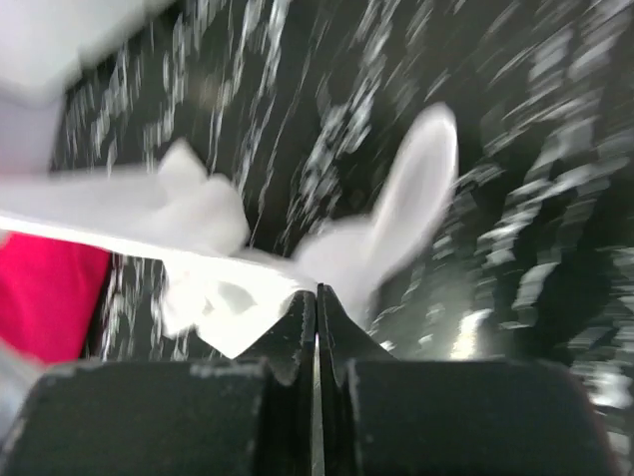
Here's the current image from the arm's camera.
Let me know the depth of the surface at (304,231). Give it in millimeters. 494 mm from the camera.
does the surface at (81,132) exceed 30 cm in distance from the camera yes
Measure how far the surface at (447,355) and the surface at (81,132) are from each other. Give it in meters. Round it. Close to 0.68 m.
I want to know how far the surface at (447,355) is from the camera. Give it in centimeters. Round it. I'd estimate 42 cm.
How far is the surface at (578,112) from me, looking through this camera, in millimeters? Roughly 378 mm from the viewpoint.
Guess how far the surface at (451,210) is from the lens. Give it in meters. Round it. Close to 0.42 m.
